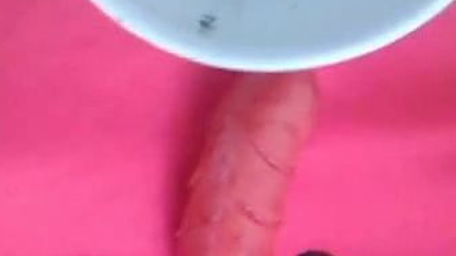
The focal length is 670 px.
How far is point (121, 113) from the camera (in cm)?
21.3
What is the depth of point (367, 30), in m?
0.166
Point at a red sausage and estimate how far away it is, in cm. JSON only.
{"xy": [263, 122], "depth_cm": 18.9}
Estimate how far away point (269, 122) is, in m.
0.189
